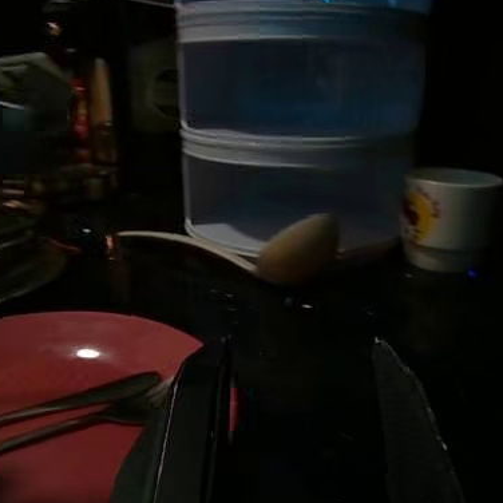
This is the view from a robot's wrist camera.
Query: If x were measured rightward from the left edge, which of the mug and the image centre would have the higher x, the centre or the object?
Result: the object
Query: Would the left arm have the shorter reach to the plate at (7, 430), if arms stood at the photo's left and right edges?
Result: yes
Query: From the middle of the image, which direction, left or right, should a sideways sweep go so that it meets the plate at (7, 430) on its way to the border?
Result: left
